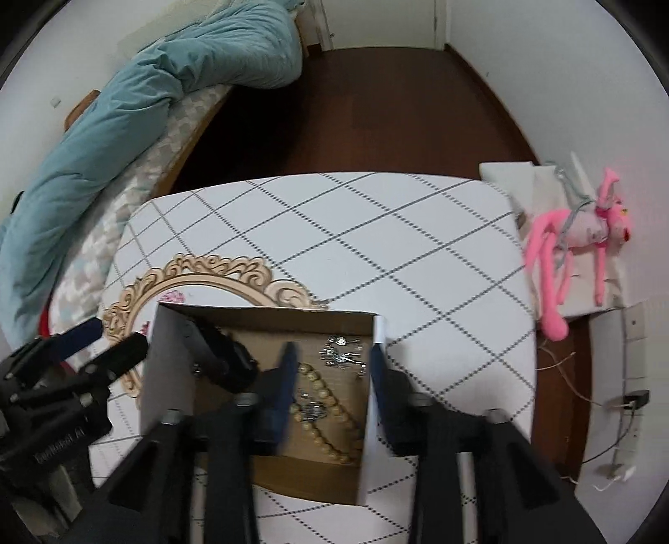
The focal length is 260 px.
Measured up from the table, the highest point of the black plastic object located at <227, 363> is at 5.7 cm.
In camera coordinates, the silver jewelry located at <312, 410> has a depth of 19.4 cm.
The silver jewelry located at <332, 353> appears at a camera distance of 21.2 cm.
